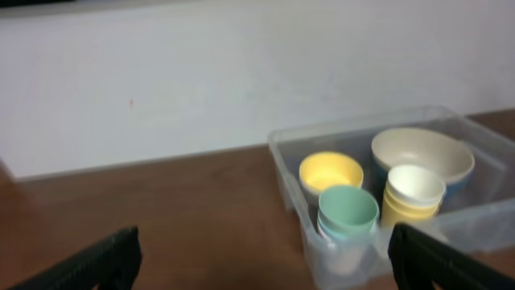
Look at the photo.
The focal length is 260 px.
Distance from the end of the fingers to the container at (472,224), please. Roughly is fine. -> 0.38 m
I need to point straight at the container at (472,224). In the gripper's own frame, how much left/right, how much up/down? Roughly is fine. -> 0.28 m to the right, 0.17 m down
